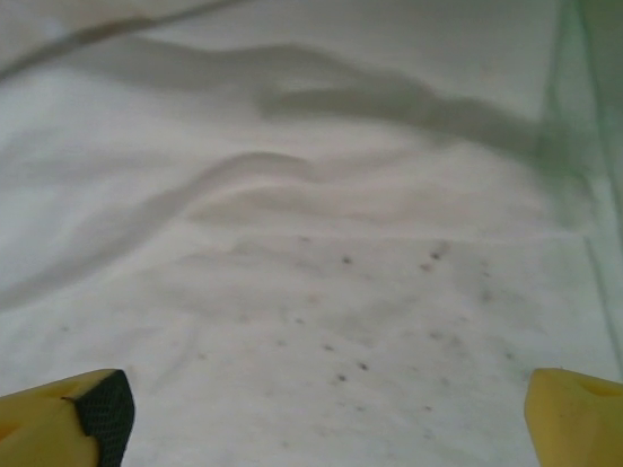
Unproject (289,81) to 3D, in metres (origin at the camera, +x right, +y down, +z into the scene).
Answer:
(-0.008, -0.058, 0.169)

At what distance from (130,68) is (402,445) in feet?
0.64

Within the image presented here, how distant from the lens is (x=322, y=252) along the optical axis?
17.9 cm

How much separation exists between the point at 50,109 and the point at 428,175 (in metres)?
0.17

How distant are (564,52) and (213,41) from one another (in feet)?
0.42

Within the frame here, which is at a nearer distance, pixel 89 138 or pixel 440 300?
pixel 440 300

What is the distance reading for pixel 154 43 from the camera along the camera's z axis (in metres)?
0.18

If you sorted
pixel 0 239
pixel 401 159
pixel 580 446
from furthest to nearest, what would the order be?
pixel 0 239 → pixel 401 159 → pixel 580 446

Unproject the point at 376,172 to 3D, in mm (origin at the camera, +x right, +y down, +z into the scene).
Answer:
(25, -23, 167)

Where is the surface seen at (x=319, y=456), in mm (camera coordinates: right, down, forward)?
(4, 99, 199)

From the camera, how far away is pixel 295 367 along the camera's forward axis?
0.633 ft

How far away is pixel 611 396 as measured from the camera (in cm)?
7.5

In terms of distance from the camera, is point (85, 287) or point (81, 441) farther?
point (85, 287)

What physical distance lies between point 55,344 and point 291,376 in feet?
0.40

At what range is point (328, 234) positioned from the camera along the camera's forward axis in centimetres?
17.7

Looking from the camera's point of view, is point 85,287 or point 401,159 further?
point 85,287

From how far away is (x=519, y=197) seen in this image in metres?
0.16

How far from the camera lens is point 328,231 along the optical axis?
0.18m

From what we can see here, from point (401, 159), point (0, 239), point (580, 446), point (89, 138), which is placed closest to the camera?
point (580, 446)

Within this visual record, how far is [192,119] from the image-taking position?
0.18 m

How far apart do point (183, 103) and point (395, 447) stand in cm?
16.9

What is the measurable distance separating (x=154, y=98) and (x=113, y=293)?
92 mm

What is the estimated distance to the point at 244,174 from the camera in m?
0.18
